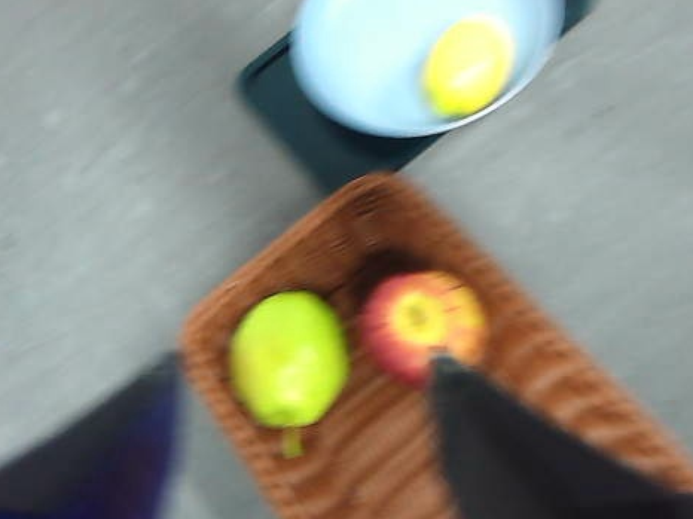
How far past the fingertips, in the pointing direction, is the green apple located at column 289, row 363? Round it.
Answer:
I'd say 24 cm.
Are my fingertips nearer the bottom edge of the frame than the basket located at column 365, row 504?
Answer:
No.
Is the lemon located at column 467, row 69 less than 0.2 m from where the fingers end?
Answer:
no
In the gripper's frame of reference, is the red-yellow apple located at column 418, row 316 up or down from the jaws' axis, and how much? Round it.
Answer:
Go 11 cm down.
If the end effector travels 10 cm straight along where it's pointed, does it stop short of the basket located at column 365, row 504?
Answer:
yes
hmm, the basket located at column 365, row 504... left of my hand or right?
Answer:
It's right for the basket located at column 365, row 504.
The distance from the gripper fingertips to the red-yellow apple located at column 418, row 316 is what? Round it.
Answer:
I'd put it at 28 cm.
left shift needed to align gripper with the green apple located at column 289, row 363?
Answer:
yes
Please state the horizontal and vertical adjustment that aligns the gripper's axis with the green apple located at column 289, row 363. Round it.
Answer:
The gripper should go 1 cm left and 15 cm down.
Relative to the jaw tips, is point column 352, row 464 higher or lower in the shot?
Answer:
In the shot, point column 352, row 464 appears lower than the jaw tips.
